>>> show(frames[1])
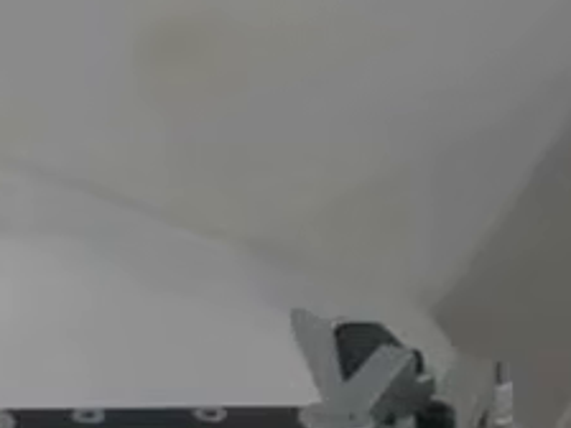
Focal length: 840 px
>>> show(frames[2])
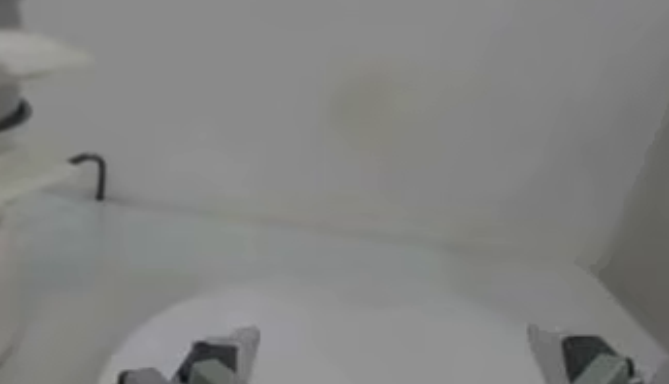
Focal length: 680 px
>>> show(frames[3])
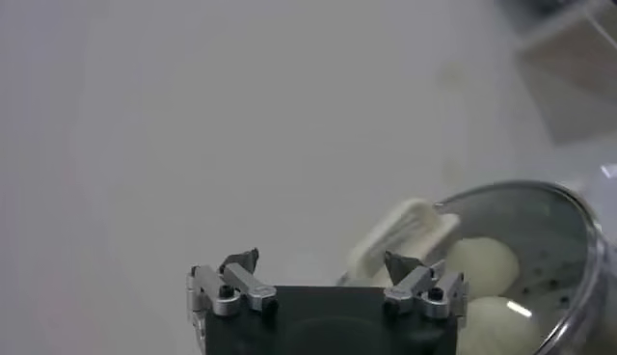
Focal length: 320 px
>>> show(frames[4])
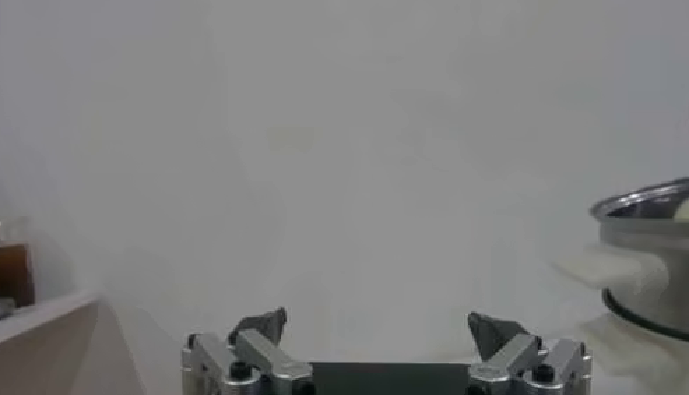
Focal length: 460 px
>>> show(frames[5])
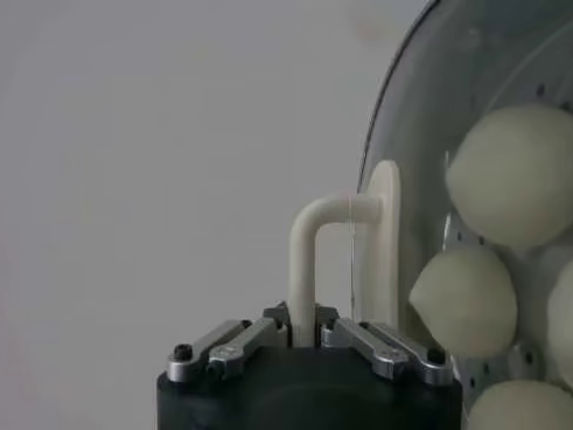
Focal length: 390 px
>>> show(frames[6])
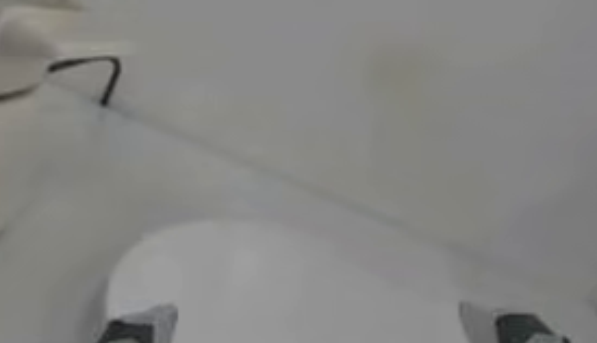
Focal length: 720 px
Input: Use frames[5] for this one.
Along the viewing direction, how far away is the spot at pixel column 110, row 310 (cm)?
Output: 49.3 centimetres
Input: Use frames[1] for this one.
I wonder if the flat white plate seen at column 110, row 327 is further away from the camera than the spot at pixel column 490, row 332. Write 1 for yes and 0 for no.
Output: 0
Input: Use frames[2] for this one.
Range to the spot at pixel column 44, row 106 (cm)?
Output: 71.8 centimetres
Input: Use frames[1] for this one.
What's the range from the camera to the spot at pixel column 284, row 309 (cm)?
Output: 62.6 centimetres
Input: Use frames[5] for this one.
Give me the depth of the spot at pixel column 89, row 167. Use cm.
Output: 50.1 centimetres
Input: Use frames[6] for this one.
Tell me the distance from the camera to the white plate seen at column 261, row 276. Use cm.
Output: 44.2 centimetres
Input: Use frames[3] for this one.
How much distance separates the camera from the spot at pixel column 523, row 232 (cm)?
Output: 35.0 centimetres
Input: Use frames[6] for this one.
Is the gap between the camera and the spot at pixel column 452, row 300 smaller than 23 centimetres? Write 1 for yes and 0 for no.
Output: 0
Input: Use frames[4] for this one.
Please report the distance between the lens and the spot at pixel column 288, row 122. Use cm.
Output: 65.5 centimetres
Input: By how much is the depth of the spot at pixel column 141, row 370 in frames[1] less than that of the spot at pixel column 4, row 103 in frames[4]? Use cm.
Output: 24.5 centimetres
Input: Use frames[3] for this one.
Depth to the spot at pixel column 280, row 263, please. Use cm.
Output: 63.4 centimetres
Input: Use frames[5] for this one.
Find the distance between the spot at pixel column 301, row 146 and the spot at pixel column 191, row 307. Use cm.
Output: 26.3 centimetres
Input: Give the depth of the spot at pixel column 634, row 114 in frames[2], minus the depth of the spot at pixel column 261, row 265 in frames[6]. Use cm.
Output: 28.2 centimetres
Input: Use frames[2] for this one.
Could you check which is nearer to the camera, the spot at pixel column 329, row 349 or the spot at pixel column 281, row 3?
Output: the spot at pixel column 329, row 349
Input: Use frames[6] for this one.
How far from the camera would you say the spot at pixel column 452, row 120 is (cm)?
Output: 71.4 centimetres
